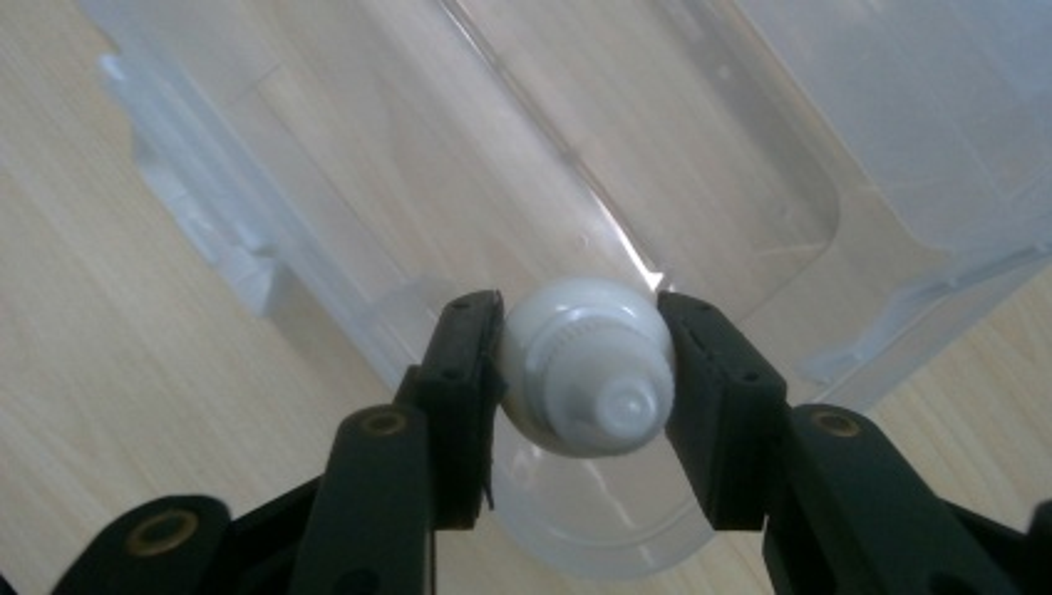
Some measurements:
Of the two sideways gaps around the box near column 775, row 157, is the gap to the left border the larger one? yes
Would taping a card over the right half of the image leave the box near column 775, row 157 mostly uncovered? no
